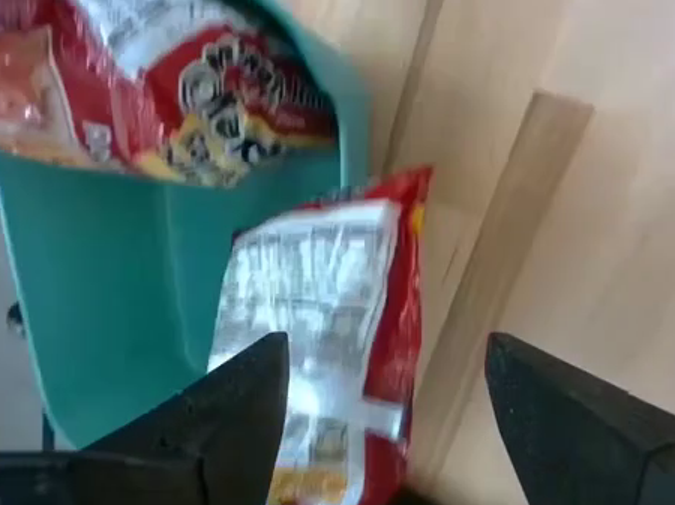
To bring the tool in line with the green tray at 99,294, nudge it left.
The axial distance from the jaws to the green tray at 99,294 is 4.7 inches.
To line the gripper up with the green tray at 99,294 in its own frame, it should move 5.1 inches to the left and 1.5 inches down.
